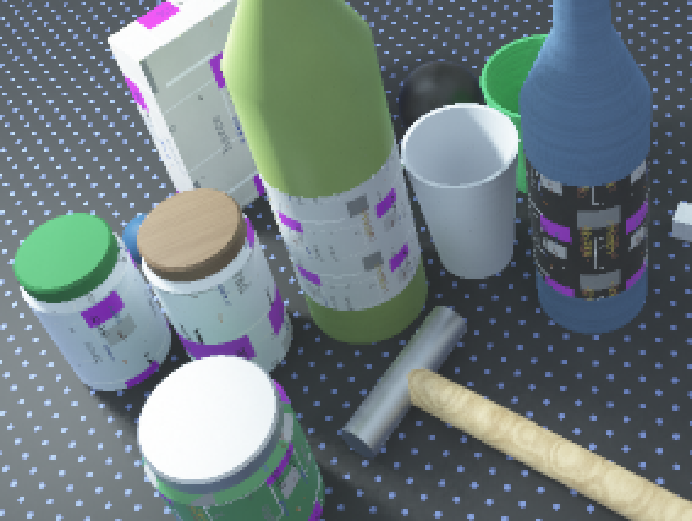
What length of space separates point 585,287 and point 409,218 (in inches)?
4.85

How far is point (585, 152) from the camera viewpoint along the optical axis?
58.1 cm

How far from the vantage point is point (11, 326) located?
82.4 centimetres

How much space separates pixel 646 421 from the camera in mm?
669

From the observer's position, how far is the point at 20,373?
2.606 ft

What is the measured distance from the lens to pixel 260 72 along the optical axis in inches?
22.44

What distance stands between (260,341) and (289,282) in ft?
0.293

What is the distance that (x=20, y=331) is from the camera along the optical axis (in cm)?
81.9

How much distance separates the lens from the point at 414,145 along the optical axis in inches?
28.37

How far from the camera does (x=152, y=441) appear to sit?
0.600 m

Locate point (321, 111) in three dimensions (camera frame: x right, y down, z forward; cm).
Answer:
(-1.3, -8.2, 57.9)

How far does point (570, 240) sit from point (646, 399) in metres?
0.120

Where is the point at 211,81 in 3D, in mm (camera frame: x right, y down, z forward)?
(-96, -129, 760)

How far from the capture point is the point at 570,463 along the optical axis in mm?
636

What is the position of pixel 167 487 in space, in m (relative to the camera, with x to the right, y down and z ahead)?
(-0.096, 0.123, 0.599)
